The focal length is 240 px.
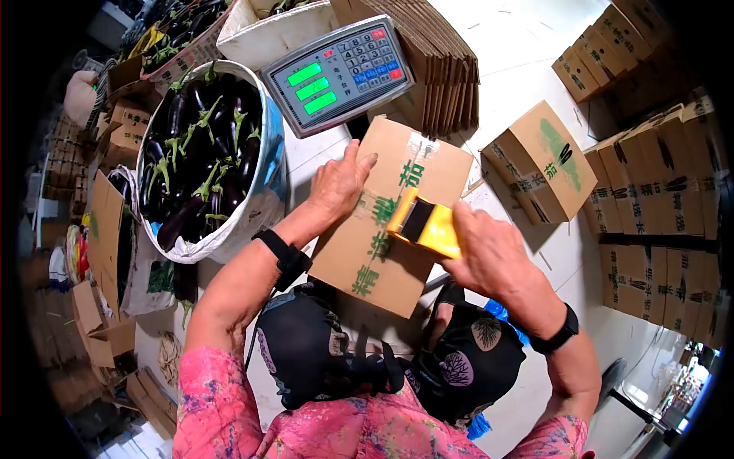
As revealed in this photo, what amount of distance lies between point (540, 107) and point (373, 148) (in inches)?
19.75

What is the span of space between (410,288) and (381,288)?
0.045 metres

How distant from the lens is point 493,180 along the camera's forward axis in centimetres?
65.0

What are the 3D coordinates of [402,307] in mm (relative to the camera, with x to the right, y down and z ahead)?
(40, 110, 358)

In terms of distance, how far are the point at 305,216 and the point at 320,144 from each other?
1.457ft

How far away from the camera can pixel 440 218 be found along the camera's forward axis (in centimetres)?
28.3

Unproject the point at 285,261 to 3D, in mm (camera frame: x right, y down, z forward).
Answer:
(-118, 31, 285)

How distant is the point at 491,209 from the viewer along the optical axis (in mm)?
649

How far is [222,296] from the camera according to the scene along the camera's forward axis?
217 millimetres

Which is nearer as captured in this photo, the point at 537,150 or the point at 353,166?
the point at 353,166

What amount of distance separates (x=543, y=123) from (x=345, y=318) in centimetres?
79.6

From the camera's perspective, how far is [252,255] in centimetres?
25.3

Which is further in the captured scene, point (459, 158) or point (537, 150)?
point (537, 150)

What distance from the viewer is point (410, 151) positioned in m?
0.359

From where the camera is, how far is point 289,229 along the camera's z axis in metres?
0.292

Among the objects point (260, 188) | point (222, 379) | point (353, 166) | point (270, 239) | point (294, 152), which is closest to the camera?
point (222, 379)

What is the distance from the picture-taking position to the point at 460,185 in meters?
0.355

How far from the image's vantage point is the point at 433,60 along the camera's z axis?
0.288m

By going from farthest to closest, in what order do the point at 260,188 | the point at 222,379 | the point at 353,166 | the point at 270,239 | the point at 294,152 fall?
the point at 294,152, the point at 260,188, the point at 353,166, the point at 270,239, the point at 222,379

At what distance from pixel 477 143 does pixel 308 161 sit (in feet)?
1.733

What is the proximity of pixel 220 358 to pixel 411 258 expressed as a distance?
11.61 inches

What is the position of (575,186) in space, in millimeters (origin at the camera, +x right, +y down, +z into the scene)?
(533, -137, 451)

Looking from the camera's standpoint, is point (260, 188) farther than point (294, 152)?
No
